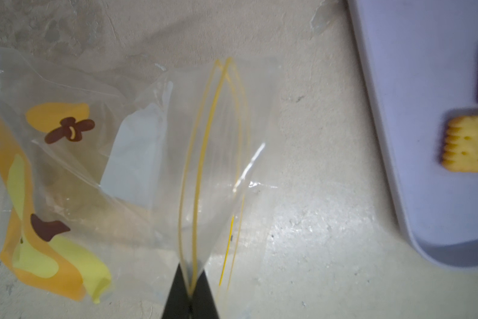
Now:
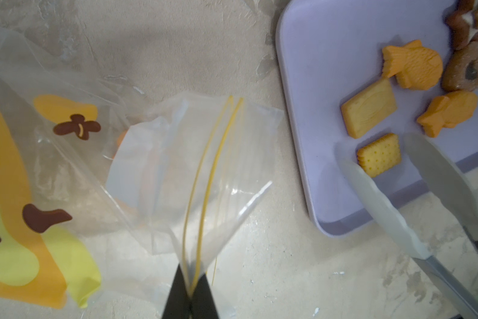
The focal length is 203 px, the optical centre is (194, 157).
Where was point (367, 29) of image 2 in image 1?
out of view
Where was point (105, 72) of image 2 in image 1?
[127, 52]
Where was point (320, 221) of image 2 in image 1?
[421, 239]
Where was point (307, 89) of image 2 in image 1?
[400, 38]
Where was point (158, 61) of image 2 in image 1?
[180, 31]
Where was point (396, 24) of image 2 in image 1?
out of view
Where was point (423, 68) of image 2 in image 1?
out of view
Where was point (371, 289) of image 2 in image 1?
out of view
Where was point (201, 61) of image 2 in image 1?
[232, 22]
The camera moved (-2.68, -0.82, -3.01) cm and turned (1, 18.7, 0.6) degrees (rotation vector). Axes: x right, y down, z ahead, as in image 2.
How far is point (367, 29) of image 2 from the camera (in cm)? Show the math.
In image 1: out of view, so can't triangulate
Depth ≈ 19.9 cm
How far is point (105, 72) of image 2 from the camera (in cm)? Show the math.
In image 1: (127, 52)
Lens distortion: small, but non-square pixels can throw off triangulation
Depth ≈ 15.7 cm
